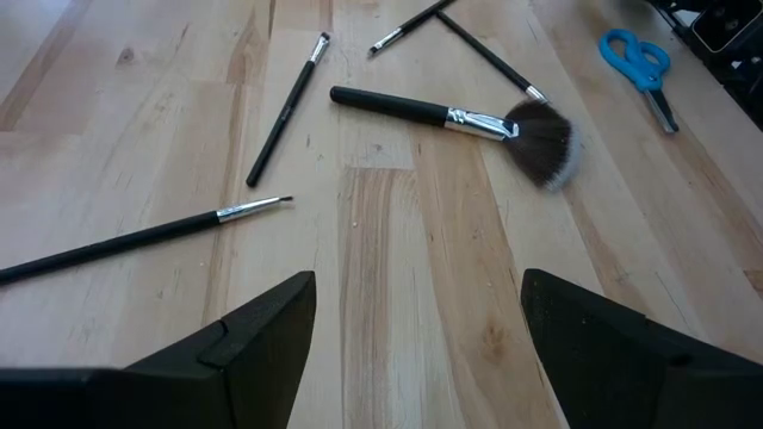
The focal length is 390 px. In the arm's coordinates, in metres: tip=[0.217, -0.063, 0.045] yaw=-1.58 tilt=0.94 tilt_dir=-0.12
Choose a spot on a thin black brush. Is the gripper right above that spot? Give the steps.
Thin black brush: pixel (322, 45)
Spot straight below the gripper: (388, 344)
Error right in the image: about -0.043 m
Error up in the image: about 0.195 m
Image right, in the arm's axes = (cos(yaw), sin(yaw)) = (cos(-1.58), sin(-1.58)) = (-0.009, -1.000)
Image up, in the arm's axes = (-sin(yaw), cos(yaw)) = (1.000, -0.009)
Move = error right * image right + error up * image up = -0.043 * (-0.009, -1.000) + 0.195 * (1.000, -0.009) = (0.195, 0.041) m
Target = tip + move = (0.217, -0.063) + (0.195, 0.041) = (0.412, -0.022) m
Length of the move = sqrt(0.195^2 + 0.041^2) = 0.199 m
Lined up (within 0.02 m)? 0.199 >= 0.02, so no
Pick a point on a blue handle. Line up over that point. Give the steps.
Blue handle: pixel (641, 70)
Spot straight below the gripper: (388, 344)
Error right in the image: about 0.198 m
Error up in the image: about 0.211 m
Image right, in the arm's axes = (cos(yaw), sin(yaw)) = (cos(-1.58), sin(-1.58)) = (-0.009, -1.000)
Image up, in the arm's axes = (-sin(yaw), cos(yaw)) = (1.000, -0.009)
Move = error right * image right + error up * image up = 0.198 * (-0.009, -1.000) + 0.211 * (1.000, -0.009) = (0.209, -0.200) m
Target = tip + move = (0.217, -0.063) + (0.209, -0.200) = (0.426, -0.263) m
Length of the move = sqrt(0.209^2 + (-0.200)^2) = 0.289 m
Lined up to begin with (within 0.02 m)? 0.289 >= 0.02, so no
